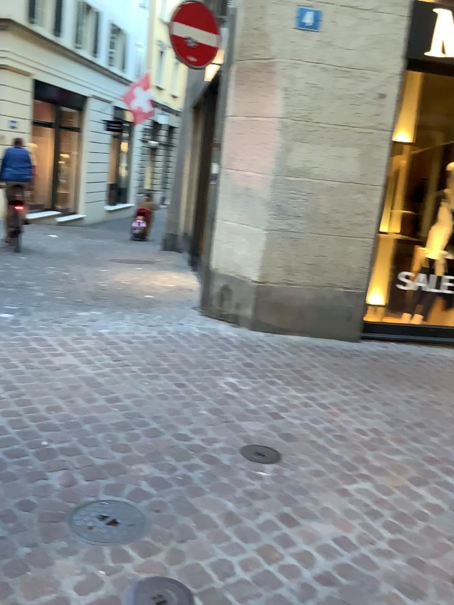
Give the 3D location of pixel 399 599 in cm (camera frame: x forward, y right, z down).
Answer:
(205, 57, 97)

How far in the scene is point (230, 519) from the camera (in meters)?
2.36

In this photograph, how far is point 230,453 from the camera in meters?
2.90

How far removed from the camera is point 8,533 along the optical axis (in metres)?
2.07

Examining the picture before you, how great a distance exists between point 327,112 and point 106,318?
2.36 metres

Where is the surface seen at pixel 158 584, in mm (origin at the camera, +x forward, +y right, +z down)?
(1946, -213, 878)

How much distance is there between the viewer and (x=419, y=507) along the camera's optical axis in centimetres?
269

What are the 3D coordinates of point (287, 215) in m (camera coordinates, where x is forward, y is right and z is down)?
(4.96, 0.50, -0.71)

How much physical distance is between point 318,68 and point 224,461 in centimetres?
323

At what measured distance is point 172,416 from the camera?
3.20 meters

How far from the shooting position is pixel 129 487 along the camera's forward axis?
2457 millimetres

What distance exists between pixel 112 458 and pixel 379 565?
1148 millimetres

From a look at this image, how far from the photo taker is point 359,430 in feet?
11.2

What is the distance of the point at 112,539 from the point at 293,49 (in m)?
3.93

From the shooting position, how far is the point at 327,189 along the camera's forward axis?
15.9 ft

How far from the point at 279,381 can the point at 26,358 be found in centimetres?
159

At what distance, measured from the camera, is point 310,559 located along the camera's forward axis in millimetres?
2196

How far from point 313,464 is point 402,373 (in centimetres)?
192
